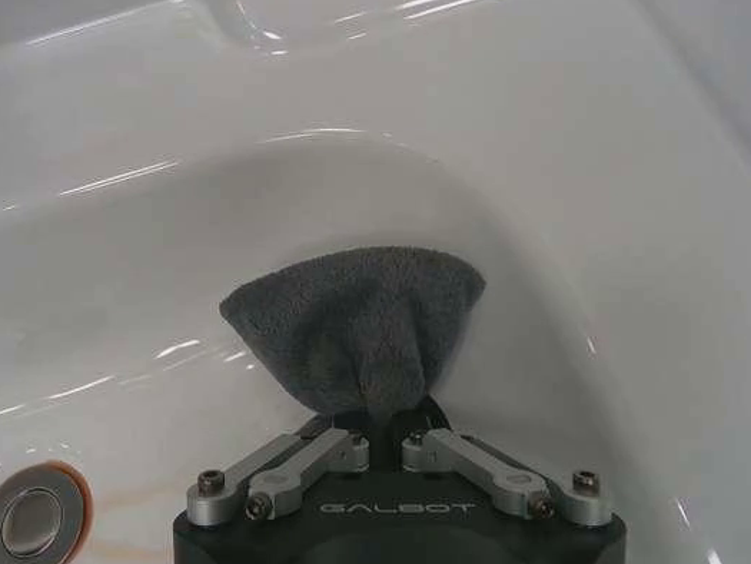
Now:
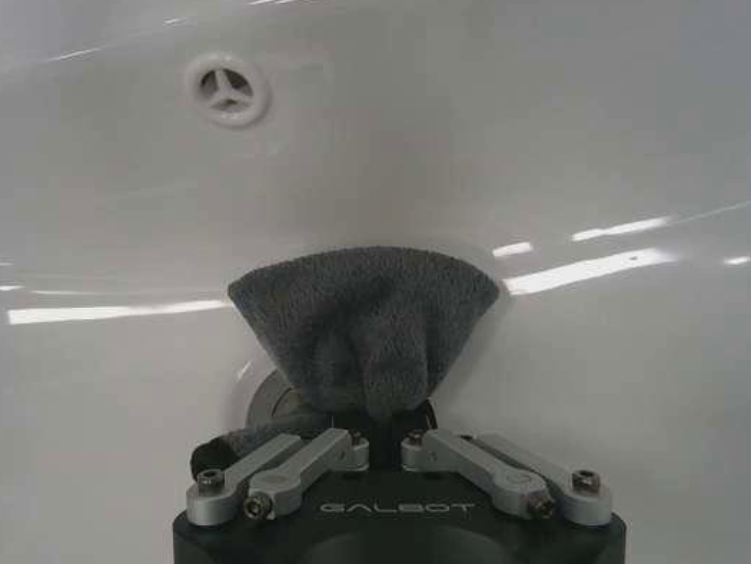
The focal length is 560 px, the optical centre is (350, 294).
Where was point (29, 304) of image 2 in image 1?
out of view
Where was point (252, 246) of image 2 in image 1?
out of view
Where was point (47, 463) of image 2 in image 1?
out of view
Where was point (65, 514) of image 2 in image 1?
out of view
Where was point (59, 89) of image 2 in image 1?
out of view
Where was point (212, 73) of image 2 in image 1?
out of view
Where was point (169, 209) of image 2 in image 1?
out of view
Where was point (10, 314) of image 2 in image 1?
out of view
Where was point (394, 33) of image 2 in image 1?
out of view
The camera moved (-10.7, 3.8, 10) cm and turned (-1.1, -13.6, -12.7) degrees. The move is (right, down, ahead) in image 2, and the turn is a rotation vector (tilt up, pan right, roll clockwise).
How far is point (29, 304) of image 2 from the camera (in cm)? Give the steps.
Match in image 1: out of view, so can't triangulate
Depth ≈ 26.4 cm
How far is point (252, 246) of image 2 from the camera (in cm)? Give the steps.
Match in image 1: out of view, so can't triangulate
Depth ≈ 24.0 cm
